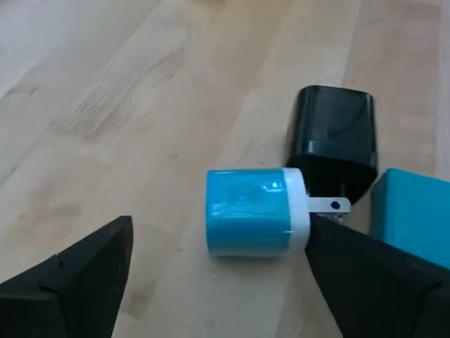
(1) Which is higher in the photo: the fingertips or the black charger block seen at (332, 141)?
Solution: the black charger block seen at (332, 141)
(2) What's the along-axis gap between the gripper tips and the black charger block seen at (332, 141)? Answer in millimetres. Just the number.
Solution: 13
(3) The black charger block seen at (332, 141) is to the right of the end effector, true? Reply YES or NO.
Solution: YES
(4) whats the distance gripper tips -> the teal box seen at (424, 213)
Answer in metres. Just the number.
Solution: 0.076
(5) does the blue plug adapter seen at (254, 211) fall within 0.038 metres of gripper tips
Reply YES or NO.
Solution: YES
